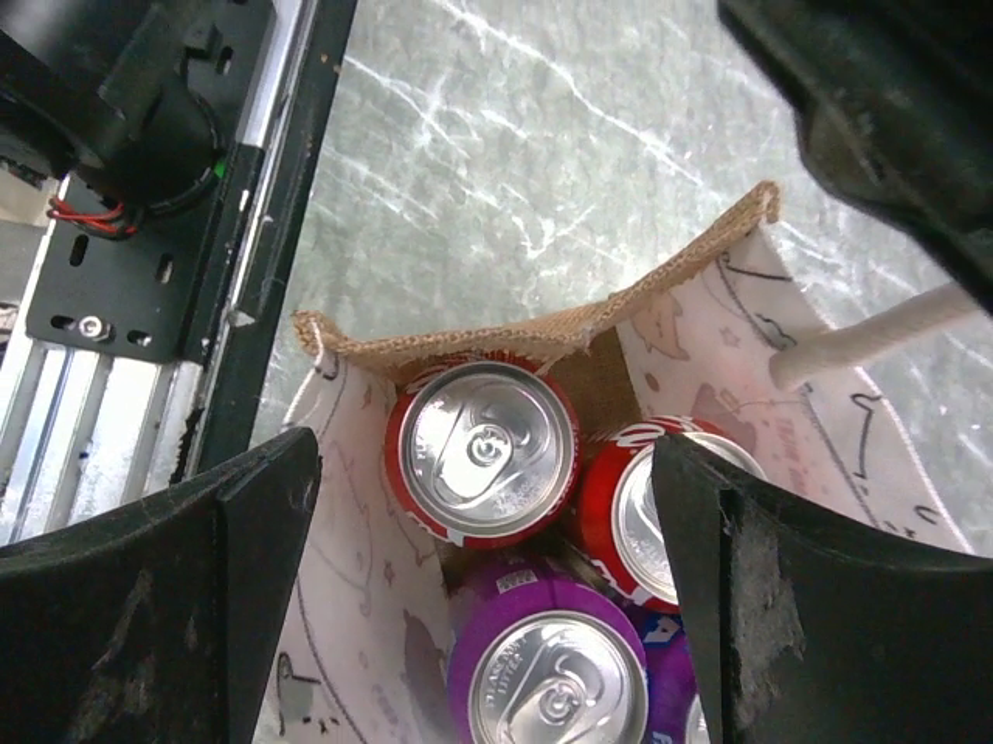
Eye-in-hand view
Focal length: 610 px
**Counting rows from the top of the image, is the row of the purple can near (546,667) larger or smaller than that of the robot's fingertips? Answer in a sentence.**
The row number is larger for the purple can near (546,667).

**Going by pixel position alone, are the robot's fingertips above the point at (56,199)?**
No.

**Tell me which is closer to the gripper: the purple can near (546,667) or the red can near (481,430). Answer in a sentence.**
The red can is nearer.

